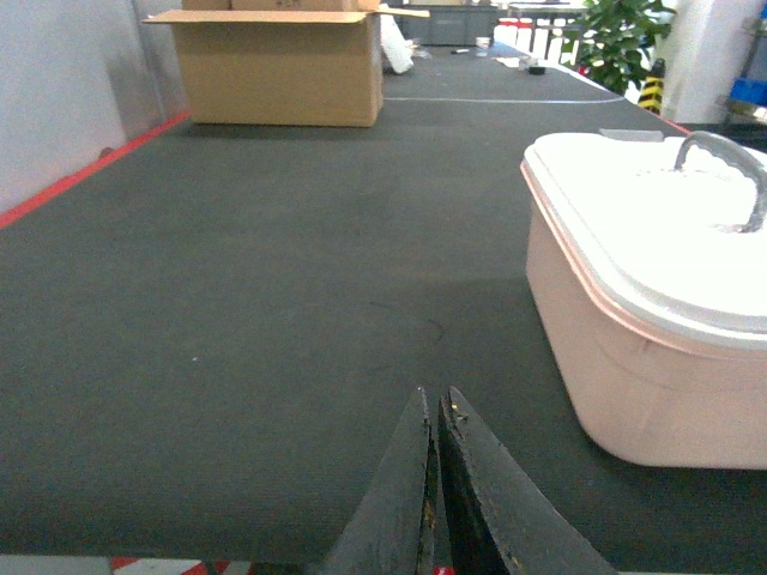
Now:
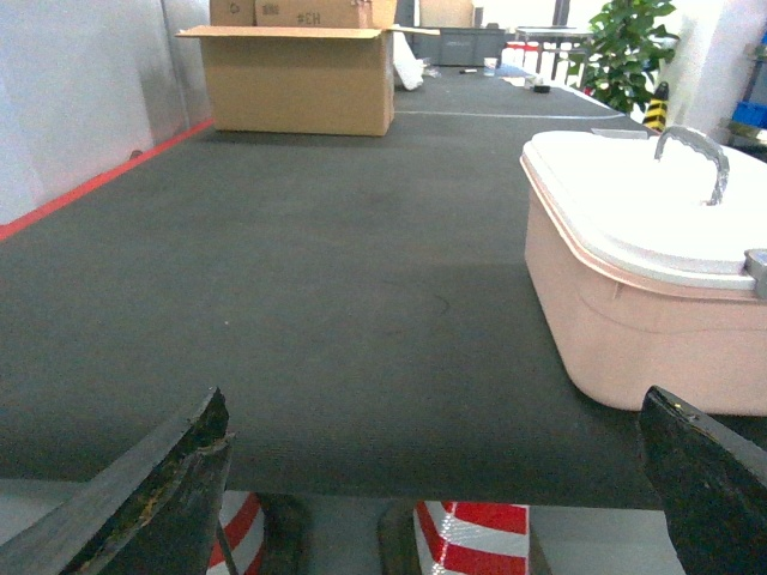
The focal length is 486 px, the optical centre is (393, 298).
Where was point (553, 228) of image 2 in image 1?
[560, 252]
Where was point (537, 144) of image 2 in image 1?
[540, 150]
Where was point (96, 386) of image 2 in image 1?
[42, 444]
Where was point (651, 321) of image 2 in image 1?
[681, 380]
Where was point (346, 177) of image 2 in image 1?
[331, 176]
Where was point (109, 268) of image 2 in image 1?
[67, 292]
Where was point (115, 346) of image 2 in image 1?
[68, 392]
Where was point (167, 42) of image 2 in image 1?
[136, 27]
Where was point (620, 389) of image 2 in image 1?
[639, 445]
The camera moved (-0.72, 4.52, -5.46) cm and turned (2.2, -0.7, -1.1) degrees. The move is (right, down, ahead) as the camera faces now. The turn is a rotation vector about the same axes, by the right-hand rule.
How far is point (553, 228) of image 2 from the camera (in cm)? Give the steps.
In image 1: (560, 252)
Lens distortion: small
Corrected for the turn = (560, 252) rotated by (-2.2, 0.7, 1.1) degrees = (567, 274)
Shift in y = 274 - 228 = 46 px
Pixels from centre = 274 - 298 = -24 px
Depth = (focal length · move down - pixels from centre · move ahead) / shift = (486 · 4.52 - (-24) · (-5.46)) / 46 = (2196.72 - 131.04) / 46 = 2065.68 / 46 = 44.9 cm
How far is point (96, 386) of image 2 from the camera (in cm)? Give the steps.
In image 1: (42, 444)
Lens distortion: small
Corrected for the turn = (42, 444) rotated by (-2.2, 0.7, 1.1) degrees = (44, 456)
Shift in y = 456 - 386 = 70 px
Pixels from centre = 456 - 298 = 158 px
Depth = (focal length · move down - pixels from centre · move ahead) / shift = (486 · 4.52 - 158 · (-5.46)) / 70 = (2196.72 - (-862.68)) / 70 = 3059.4 / 70 = 43.7 cm
